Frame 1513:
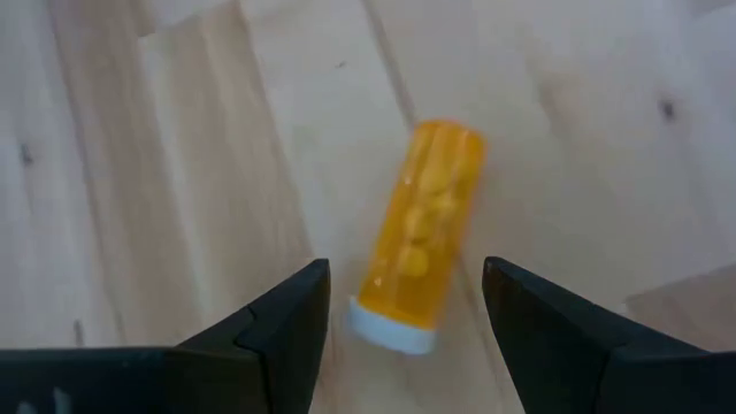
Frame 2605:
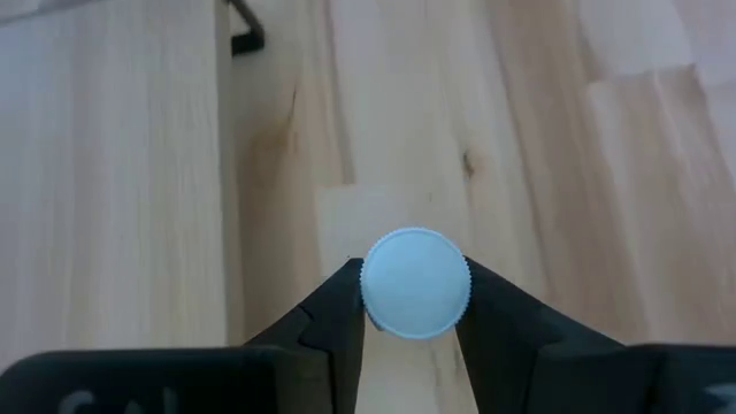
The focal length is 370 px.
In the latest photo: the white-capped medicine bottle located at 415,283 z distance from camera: 0.089 metres.
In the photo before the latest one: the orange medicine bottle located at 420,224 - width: 0.024 metres.
